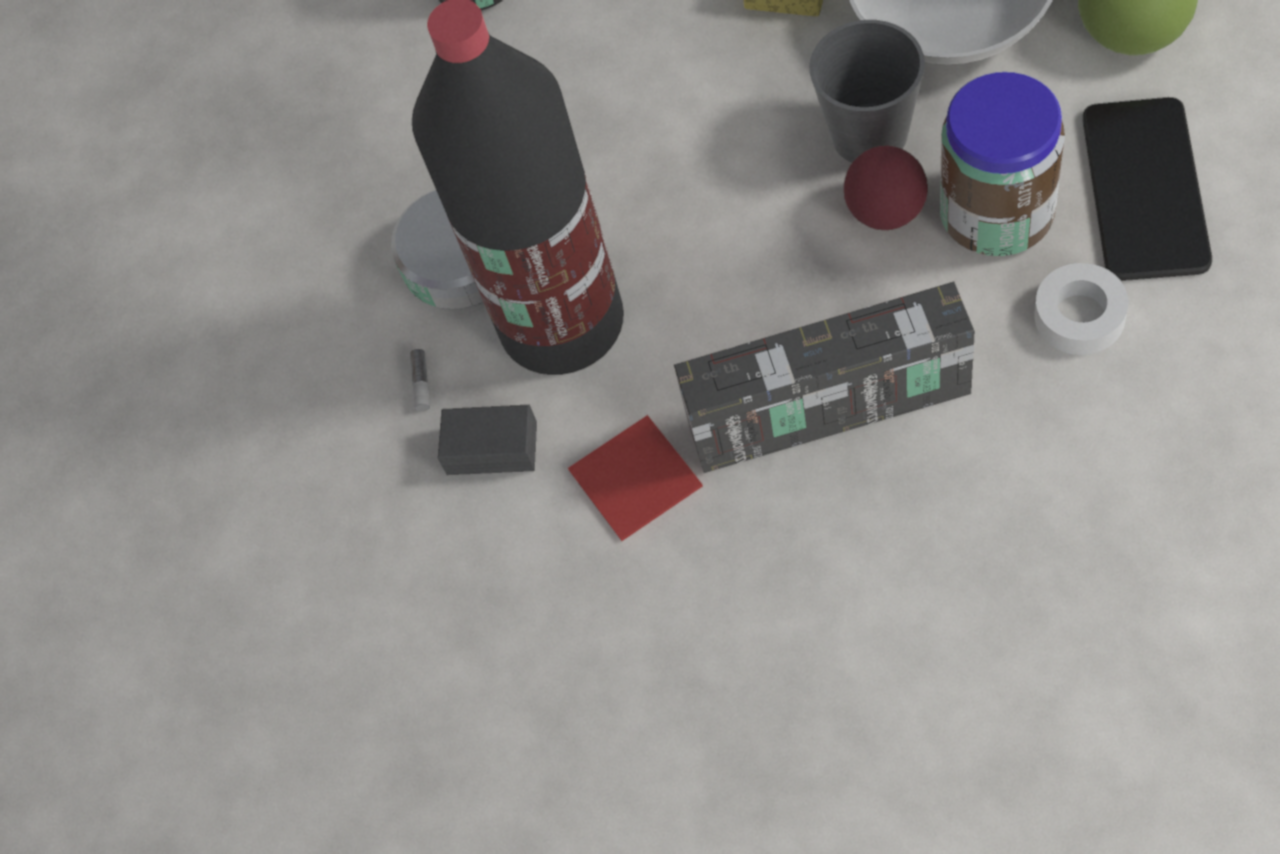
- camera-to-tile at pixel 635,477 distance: 113.5 centimeters
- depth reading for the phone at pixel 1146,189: 117.4 centimeters
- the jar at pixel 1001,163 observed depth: 108.2 centimeters
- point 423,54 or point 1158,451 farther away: point 423,54
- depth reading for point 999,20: 125.9 centimeters
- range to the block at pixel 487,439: 113.6 centimeters
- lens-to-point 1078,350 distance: 113.0 centimeters
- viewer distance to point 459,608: 111.5 centimeters
